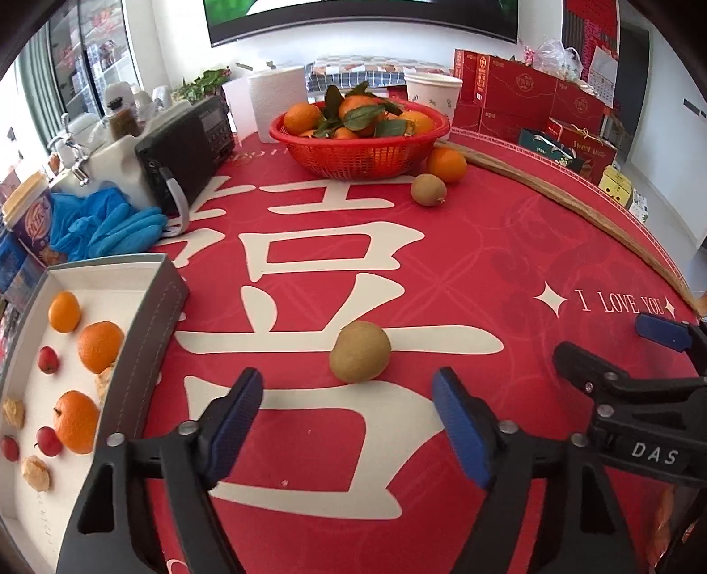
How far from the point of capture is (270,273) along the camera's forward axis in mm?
169

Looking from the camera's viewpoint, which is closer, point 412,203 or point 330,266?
point 330,266

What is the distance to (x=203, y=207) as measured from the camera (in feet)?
0.76

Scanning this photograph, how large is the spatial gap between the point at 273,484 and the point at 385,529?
5.2 centimetres

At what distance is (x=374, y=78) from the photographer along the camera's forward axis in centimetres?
110.4

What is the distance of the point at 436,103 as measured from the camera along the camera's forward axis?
0.850ft

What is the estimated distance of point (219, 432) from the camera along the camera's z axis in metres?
0.07

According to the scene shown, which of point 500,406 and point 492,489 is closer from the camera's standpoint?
point 492,489

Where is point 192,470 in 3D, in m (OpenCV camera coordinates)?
(-0.041, 0.046, 0.050)

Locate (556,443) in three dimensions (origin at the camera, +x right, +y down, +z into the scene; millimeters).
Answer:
(66, 49, 59)

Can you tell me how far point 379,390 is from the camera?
12.0cm

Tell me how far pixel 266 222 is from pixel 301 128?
0.357ft

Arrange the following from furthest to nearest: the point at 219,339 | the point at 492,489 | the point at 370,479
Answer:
the point at 219,339 → the point at 370,479 → the point at 492,489

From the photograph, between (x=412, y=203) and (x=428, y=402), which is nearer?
(x=428, y=402)

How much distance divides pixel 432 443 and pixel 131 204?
1.040 ft

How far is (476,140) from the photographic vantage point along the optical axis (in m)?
0.31

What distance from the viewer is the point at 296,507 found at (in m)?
0.09

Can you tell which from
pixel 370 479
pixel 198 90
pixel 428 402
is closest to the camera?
pixel 370 479

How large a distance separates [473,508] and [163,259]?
0.671ft

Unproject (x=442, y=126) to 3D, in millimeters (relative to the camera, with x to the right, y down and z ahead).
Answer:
(78, -140, 201)

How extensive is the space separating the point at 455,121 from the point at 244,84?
3.793 feet

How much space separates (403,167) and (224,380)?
20.8 centimetres

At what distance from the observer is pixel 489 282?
0.16 m
